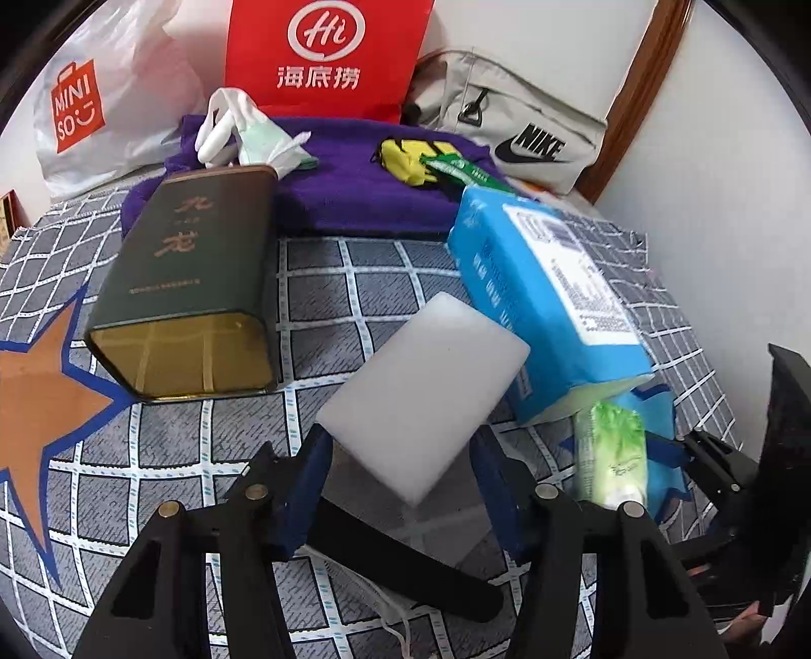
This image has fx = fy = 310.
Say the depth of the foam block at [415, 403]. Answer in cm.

roughly 11.2cm

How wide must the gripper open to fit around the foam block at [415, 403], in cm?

roughly 4.8cm

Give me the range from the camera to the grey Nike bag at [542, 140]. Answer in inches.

roughly 13.5in

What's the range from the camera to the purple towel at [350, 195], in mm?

roughly 190mm

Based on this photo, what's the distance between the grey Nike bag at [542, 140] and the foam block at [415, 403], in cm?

roughly 45.0cm

